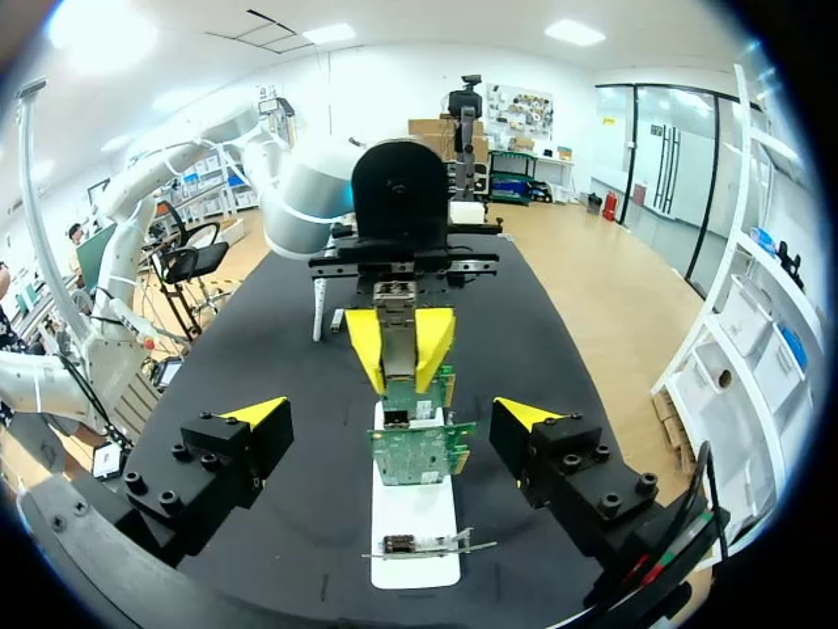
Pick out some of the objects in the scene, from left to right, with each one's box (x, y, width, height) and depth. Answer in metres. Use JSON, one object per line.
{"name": "black office chair", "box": [158, 200, 72, 133], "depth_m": 1.338}
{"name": "metal bracket", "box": [373, 280, 45, 99], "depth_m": 0.116}
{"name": "cardboard box", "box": [409, 119, 75, 17], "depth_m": 2.827}
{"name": "cardboard box", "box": [416, 134, 72, 30], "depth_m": 2.832}
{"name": "cardboard box", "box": [509, 136, 25, 16], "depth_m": 3.246}
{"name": "red fire extinguisher", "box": [602, 191, 15, 30], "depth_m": 3.051}

